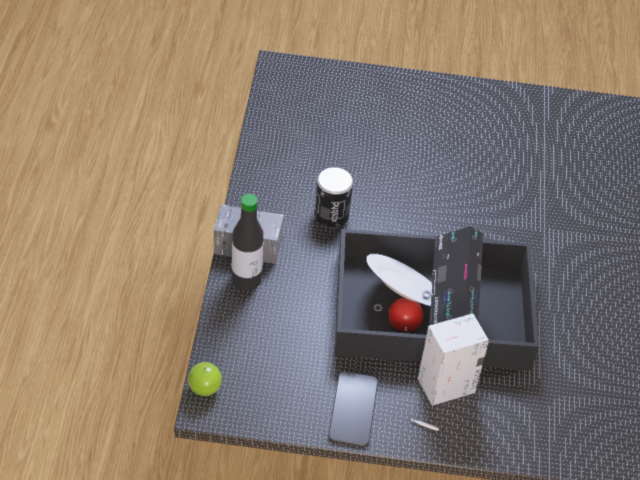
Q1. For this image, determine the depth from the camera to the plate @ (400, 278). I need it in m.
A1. Somewhere near 2.61 metres.

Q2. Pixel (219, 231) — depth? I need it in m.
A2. Roughly 2.63 metres.

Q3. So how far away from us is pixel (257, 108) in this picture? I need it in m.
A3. It's roughly 2.97 metres from the lens.

